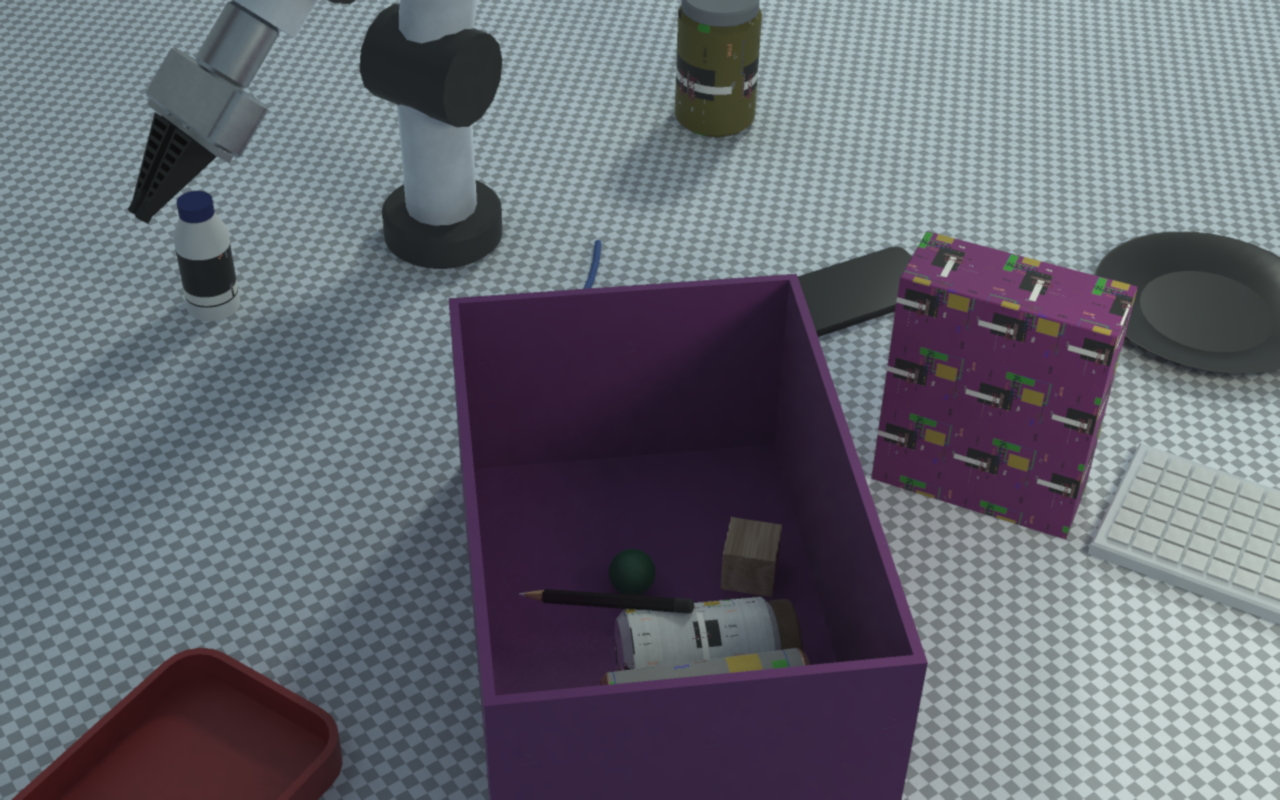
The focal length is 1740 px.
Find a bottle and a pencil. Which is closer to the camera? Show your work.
Bottle: at (205, 258), depth: about 147.3 cm
Pencil: at (612, 600), depth: about 117.8 cm
Depths: 117.8 < 147.3
Closer to the camera: pencil
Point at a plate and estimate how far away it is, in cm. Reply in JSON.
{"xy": [1201, 299], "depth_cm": 155.6}
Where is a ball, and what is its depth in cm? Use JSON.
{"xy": [632, 572], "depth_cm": 125.5}
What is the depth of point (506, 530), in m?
1.326
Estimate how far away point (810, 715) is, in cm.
103.5
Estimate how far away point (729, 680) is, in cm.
100.5
